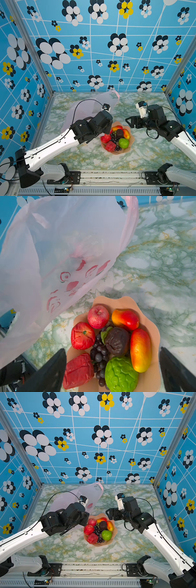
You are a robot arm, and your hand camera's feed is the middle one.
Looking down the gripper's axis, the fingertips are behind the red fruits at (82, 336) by 135 millimetres.
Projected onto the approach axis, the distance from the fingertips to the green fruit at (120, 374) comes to 65 millimetres.
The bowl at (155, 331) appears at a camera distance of 237 millimetres.
